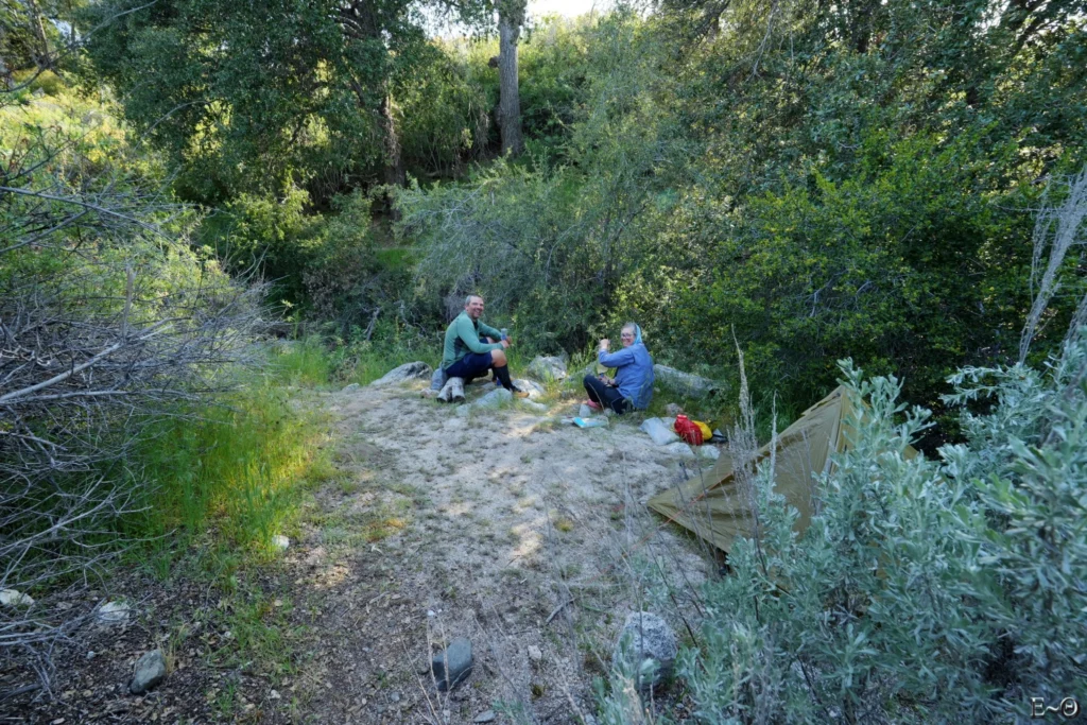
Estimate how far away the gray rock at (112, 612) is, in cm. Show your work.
Opposite edges: (98, 612), (129, 612)
Real size: about 16.2 cm
Size in the image = 129 - 98 = 31 px
Focal length: about 590 px
Depth = focal length * real size / size in the image = 590 * 16.2 / 31 = 308.3 cm
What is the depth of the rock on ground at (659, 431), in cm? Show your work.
Opposite edges: (647, 418), (672, 442)
Real size: about 32.1 cm
Size in the image = sqrt((672 - 647)^2 + (442 - 418)^2) = 35 px
Depth = focal length * real size / size in the image = 590 * 32.1 / 35 = 541.1 cm
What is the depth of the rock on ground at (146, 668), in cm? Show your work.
Opposite edges: (146, 652), (146, 691)
Real size: about 17.7 cm
Size in the image = 691 - 652 = 39 px
Depth = focal length * real size / size in the image = 590 * 17.7 / 39 = 267.8 cm
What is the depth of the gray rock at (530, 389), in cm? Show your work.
Opposite edges: (512, 380), (543, 395)
Real size: about 38.9 cm
Size in the image = sqrt((543 - 512)^2 + (395 - 380)^2) = 34 px
Depth = focal length * real size / size in the image = 590 * 38.9 / 34 = 675.0 cm
